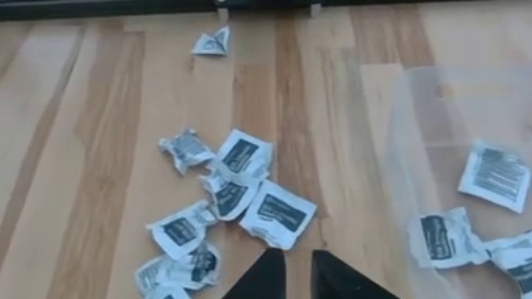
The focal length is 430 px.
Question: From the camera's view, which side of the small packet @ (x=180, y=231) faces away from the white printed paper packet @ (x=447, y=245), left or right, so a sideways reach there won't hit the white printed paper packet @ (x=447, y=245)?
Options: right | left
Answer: left

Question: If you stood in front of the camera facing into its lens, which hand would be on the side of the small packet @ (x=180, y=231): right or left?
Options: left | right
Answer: right

